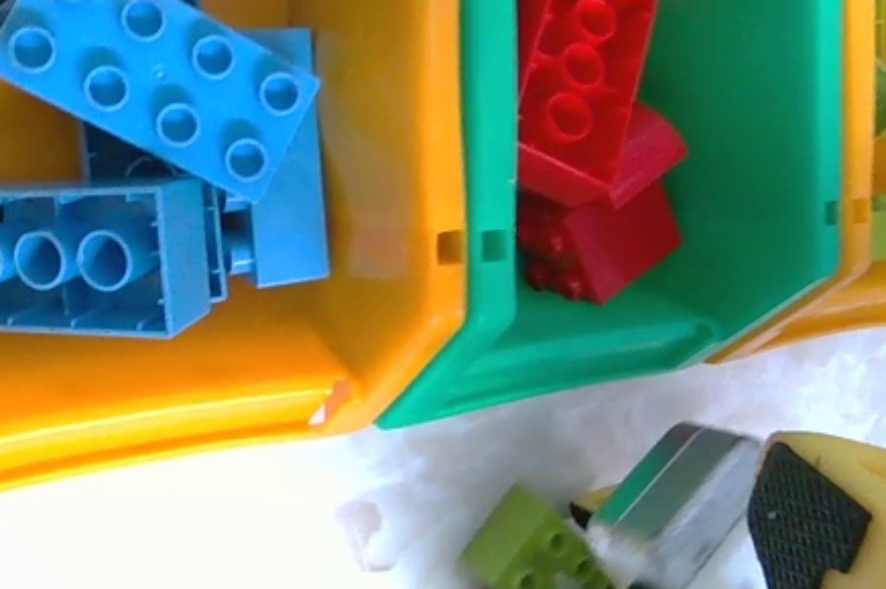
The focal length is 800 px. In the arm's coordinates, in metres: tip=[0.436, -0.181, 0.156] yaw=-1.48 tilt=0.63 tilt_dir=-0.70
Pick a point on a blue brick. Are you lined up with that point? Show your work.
Blue brick: pixel (108, 258)
Spot straight below the gripper: (179, 332)
Error right in the image ≈ -0.012 m
Error up in the image ≈ 0.014 m
Image right, in the arm's axes = (cos(yaw), sin(yaw)) = (cos(-1.48), sin(-1.48)) = (0.091, -0.996)
Image up, in the arm's axes = (-sin(yaw), cos(yaw)) = (0.996, 0.091)
Move = error right × image right + error up × image up = -0.012 × (0.091, -0.996) + 0.014 × (0.996, 0.091) = (0.013, 0.013) m
Goal = tip + move = (0.436, -0.181) + (0.013, 0.013) = (0.449, -0.168) m
Distance to move = √(0.013² + 0.013²) = 0.018 m
Lined up (within 0.02 m)? 0.018 < 0.02, so yes
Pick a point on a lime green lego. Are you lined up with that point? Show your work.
Lime green lego: pixel (529, 555)
Spot straight below the gripper: (179, 332)
Error right in the image ≈ 0.124 m
Error up in the image ≈ -0.094 m
Image right, in the arm's axes = (cos(yaw), sin(yaw)) = (cos(-1.48), sin(-1.48)) = (0.091, -0.996)
Image up, in the arm's axes = (-sin(yaw), cos(yaw)) = (0.996, 0.091)
Move = error right × image right + error up × image up = 0.124 × (0.091, -0.996) + (-0.094) × (0.996, 0.091) = (-0.082, -0.132) m
Goal = tip + move = (0.436, -0.181) + (-0.082, -0.132) = (0.354, -0.313) m
Distance to move = √((-0.082)² + (-0.132)²) = 0.155 m
Lined up (within 0.02 m)? 0.155 ≥ 0.02, so no
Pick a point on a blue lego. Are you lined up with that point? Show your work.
Blue lego: pixel (94, 41)
Spot straight below the gripper: (179, 332)
Error right in the image ≈ -0.016 m
Error up in the image ≈ 0.060 m
Image right, in the arm's axes = (cos(yaw), sin(yaw)) = (cos(-1.48), sin(-1.48)) = (0.091, -0.996)
Image up, in the arm's axes = (-sin(yaw), cos(yaw)) = (0.996, 0.091)
Move = error right × image right + error up × image up = -0.016 × (0.091, -0.996) + 0.060 × (0.996, 0.091) = (0.058, 0.021) m
Goal = tip + move = (0.436, -0.181) + (0.058, 0.021) = (0.494, -0.160) m
Distance to move = √(0.058² + 0.021²) = 0.062 m
Lined up (within 0.02 m)? 0.062 ≥ 0.02, so no
